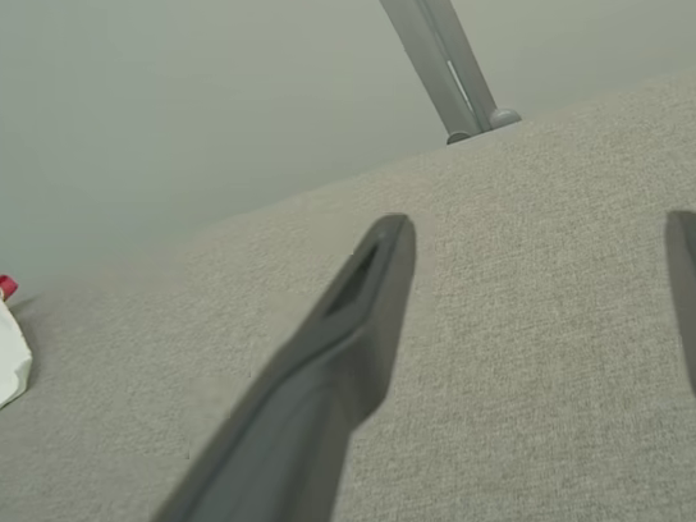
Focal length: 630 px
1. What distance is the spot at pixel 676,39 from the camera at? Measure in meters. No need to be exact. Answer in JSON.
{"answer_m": 0.60}
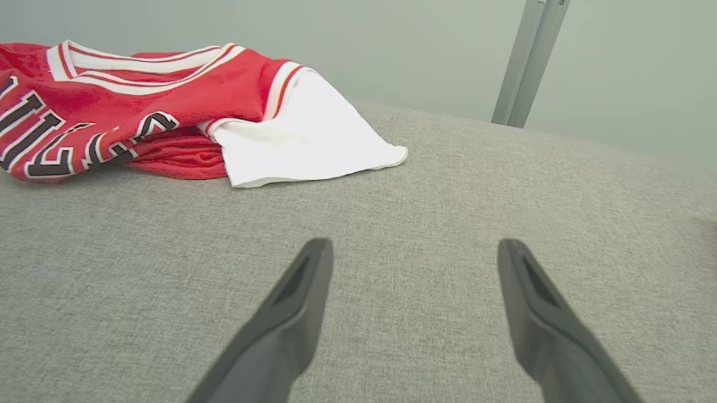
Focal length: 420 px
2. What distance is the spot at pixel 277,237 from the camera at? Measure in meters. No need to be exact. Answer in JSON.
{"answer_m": 0.24}
